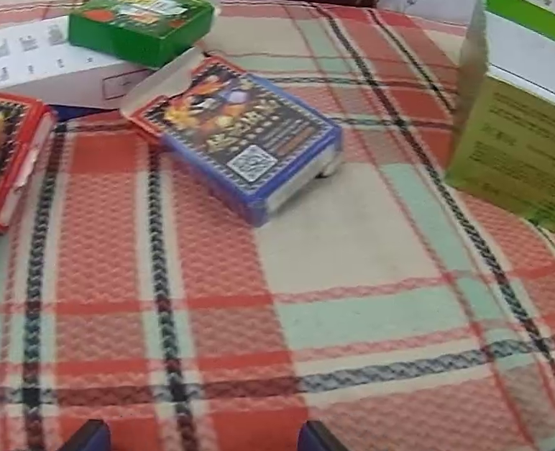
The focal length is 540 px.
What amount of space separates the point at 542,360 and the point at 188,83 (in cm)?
20.5

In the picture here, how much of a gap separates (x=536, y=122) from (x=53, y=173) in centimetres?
22.8

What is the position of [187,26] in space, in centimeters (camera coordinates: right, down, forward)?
(-4.4, -10.6, 26.8)

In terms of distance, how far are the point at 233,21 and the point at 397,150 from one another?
0.188 metres

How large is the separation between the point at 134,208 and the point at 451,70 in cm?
28.1

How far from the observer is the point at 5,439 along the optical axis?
0.462 feet

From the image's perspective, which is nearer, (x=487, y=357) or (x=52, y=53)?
(x=487, y=357)

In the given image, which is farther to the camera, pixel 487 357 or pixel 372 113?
pixel 372 113

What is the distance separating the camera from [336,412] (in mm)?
168

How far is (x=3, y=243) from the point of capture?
0.199 m

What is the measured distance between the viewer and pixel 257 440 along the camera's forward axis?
0.515 feet

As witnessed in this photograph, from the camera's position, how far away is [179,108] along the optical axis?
0.249 metres

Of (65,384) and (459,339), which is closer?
(65,384)

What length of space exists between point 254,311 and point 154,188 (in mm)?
79

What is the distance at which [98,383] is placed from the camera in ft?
0.533

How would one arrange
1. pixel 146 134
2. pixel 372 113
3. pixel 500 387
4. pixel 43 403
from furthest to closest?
pixel 372 113, pixel 146 134, pixel 500 387, pixel 43 403

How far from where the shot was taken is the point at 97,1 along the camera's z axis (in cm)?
26.6

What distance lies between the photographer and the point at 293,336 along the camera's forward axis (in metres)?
0.189

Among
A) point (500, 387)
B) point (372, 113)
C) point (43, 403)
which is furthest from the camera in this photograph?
point (372, 113)

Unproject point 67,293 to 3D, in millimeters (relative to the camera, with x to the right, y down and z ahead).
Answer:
(-77, 24, 187)

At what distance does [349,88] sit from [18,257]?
0.223m

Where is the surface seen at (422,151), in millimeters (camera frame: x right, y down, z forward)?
(80, -42, 289)

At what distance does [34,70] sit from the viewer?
0.808 ft
